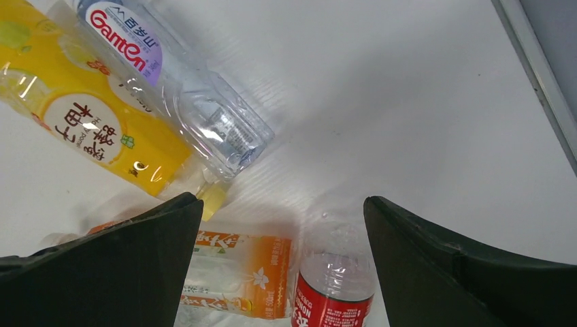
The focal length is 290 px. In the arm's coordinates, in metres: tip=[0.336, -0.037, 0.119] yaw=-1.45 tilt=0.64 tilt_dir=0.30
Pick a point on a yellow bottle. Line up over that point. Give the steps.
Yellow bottle: at (60, 88)
Spot straight below the gripper: (299, 153)
Error right in the picture ≈ -0.157 m
Error up in the picture ≈ 0.053 m
Picture right, in the arm's axes = (cos(yaw), sin(yaw)) = (cos(-1.45), sin(-1.45)) = (0.121, -0.993)
Picture up, in the arm's axes = (-sin(yaw), cos(yaw)) = (0.993, 0.121)
Move = error right × picture right + error up × picture up = -0.157 × (0.121, -0.993) + 0.053 × (0.993, 0.121) = (0.034, 0.162) m
Goal = tip + move = (0.336, -0.037) + (0.034, 0.162) = (0.370, 0.125) m
Distance to move = √(0.034² + 0.162²) = 0.166 m
Already lined up (within 0.02 m)? 0.166 ≥ 0.02, so no
